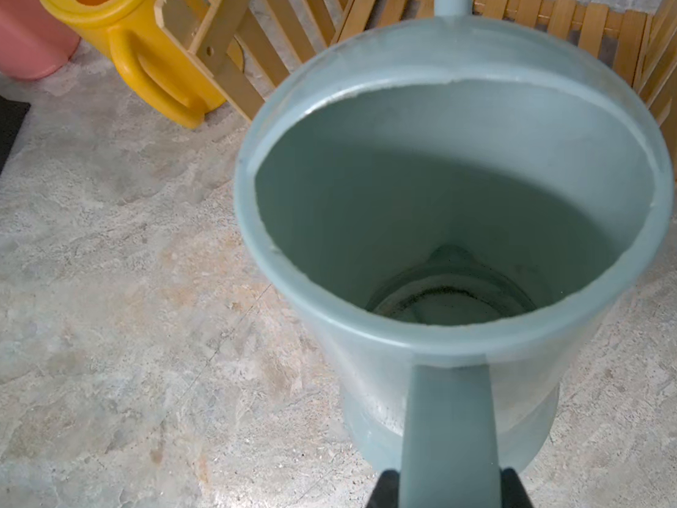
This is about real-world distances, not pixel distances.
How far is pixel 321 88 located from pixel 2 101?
50.2cm

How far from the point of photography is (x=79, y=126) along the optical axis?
47.2cm

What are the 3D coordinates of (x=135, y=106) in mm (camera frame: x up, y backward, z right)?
(134, -461, -187)

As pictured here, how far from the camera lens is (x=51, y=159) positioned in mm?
472

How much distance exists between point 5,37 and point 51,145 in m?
0.091

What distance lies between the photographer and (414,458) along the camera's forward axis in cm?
7.4

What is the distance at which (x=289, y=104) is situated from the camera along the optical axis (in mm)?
96

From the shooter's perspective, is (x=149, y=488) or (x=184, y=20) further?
(x=149, y=488)

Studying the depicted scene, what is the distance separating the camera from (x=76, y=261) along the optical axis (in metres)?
0.438

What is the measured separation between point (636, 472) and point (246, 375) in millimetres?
313

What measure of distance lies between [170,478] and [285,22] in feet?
1.136

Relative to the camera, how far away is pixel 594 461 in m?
0.270

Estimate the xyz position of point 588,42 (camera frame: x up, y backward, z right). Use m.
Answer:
(0.173, -0.318, 0.216)

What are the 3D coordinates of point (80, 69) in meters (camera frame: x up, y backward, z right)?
(0.171, -0.488, -0.245)

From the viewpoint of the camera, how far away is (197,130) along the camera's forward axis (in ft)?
1.432

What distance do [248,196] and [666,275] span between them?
0.340m

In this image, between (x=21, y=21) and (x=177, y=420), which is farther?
(x=21, y=21)

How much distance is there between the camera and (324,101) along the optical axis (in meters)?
0.094

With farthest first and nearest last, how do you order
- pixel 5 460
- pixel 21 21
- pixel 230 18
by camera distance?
pixel 21 21 > pixel 5 460 > pixel 230 18

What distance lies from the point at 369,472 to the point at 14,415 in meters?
0.302

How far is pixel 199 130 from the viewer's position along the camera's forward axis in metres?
0.436

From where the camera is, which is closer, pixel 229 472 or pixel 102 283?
pixel 229 472

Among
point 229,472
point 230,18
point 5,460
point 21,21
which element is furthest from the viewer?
point 21,21
